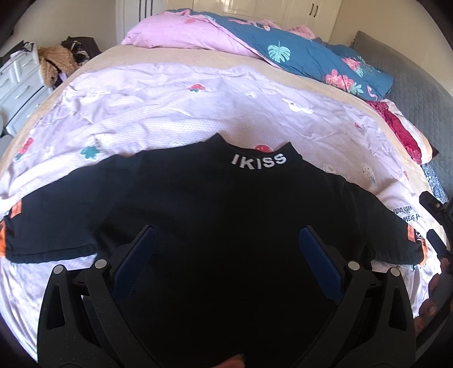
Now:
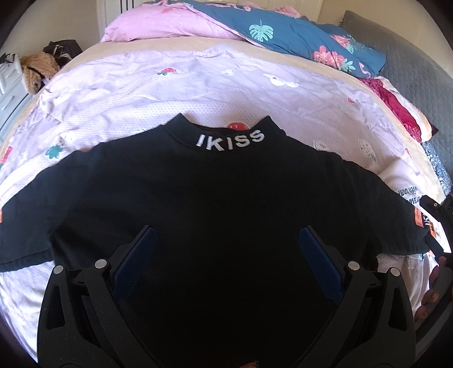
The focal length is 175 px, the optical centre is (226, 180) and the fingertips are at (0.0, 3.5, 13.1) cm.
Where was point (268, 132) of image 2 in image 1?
[289, 156]
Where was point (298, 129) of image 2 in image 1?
[312, 153]
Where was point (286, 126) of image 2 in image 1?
[302, 150]
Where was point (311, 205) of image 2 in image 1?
[320, 217]
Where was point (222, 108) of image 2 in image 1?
[250, 131]
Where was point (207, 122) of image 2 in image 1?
[239, 142]
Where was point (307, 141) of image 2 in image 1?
[318, 165]
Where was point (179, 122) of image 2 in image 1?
[218, 141]
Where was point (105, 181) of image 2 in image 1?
[150, 186]
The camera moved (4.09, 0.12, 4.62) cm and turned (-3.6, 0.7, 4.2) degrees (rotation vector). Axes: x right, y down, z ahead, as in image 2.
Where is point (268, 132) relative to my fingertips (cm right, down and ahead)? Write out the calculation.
Match in image 1: (289, 156)
Lens distortion: too large to triangulate
Depth by eye ≈ 23.7 cm
Right of the camera ≈ 6.1 cm
Down from the camera ≈ -6.8 cm
From the fingertips = (right, down, depth) - fingertips = (6.1, -6.8, 23.7) - (0.0, 3.5, 13.1) = (6.1, -10.3, 10.6) cm
Would closing now pinch that exact spot? no
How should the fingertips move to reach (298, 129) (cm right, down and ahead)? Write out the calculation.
Match in image 1: (312, 153)
Lens distortion: too large to triangulate
Depth by eye ≈ 28.0 cm
Right of the camera ≈ 12.8 cm
Down from the camera ≈ -9.0 cm
From the fingertips = (right, down, depth) - fingertips = (12.8, -9.0, 28.0) - (0.0, 3.5, 13.1) = (12.8, -12.5, 14.9) cm
Would closing now pinch that exact spot? no
